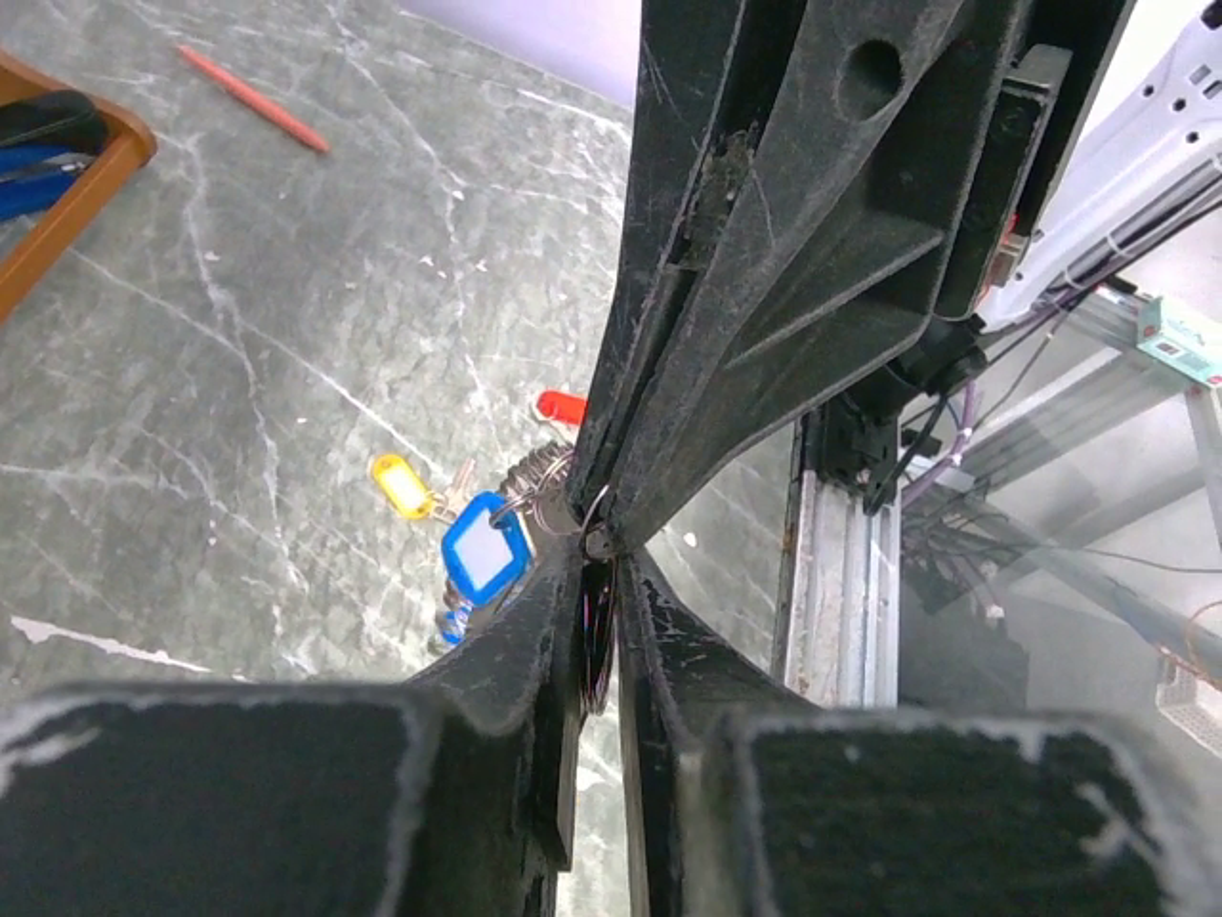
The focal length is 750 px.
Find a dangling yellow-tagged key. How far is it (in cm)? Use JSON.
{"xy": [392, 472], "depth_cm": 48.1}
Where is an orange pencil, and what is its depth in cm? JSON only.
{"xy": [235, 86], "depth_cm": 57.7}
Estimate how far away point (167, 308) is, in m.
0.48
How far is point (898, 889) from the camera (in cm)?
3.0
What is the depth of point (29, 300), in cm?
45.8
